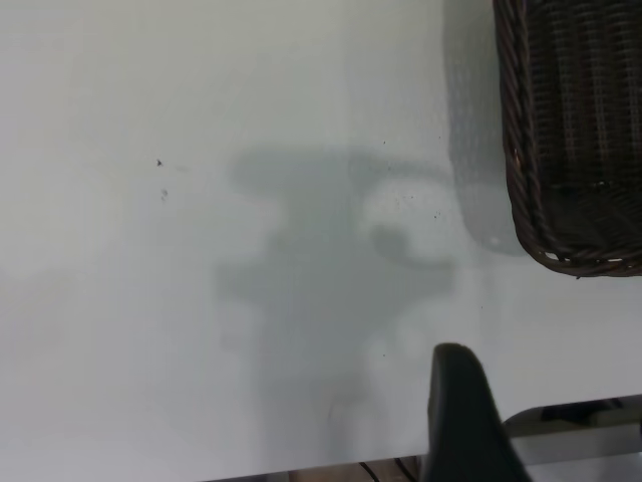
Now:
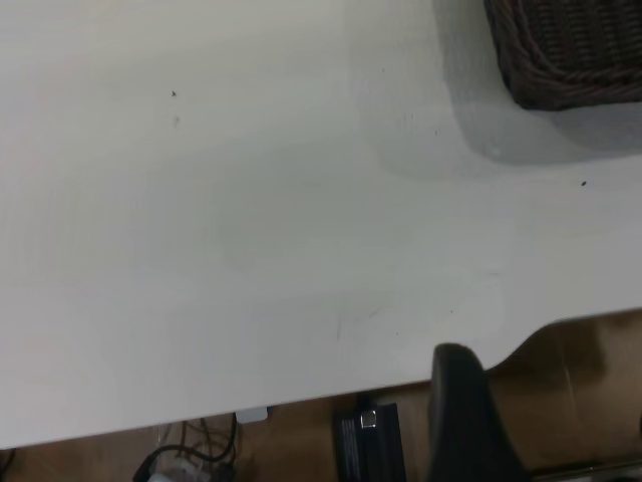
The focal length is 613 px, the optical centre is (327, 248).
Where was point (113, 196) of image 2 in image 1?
[105, 274]
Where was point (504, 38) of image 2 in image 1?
[513, 197]
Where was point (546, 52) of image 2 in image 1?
[561, 140]
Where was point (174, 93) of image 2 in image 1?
[159, 162]
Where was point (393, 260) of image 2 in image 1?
[384, 348]
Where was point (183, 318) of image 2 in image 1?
[183, 396]
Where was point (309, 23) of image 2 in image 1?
[305, 81]
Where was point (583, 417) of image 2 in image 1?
hidden
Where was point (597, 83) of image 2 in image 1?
[602, 263]
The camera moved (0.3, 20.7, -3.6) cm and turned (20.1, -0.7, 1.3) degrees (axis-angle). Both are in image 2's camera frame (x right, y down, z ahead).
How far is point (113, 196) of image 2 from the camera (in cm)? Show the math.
In image 1: (105, 274)
Lens distortion: small
With the camera's turn undone = (105, 274) rotated by (-20.1, 0.7, -1.3) degrees = (99, 507)
Shift in y = 507 - 196 = 311 px
Pixels from centre = 507 - 248 = 259 px
Depth = (focal length * move down - pixels from centre * move ahead) / shift = (613 * 20.7 - 259 * (-3.6)) / 311 = (12689.1 - (-932.4)) / 311 = 13621.5 / 311 = 43.8 cm
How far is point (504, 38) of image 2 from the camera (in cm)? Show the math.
In image 1: (513, 197)
Lens distortion: small
With the camera's turn undone = (513, 197) rotated by (-20.1, 0.7, -1.3) degrees = (529, 412)
Shift in y = 412 - 38 = 374 px
Pixels from centre = 412 - 248 = 164 px
Depth = (focal length * move down - pixels from centre * move ahead) / shift = (613 * 20.7 - 164 * (-3.6)) / 374 = (12689.1 - (-590.4)) / 374 = 13279.5 / 374 = 35.5 cm
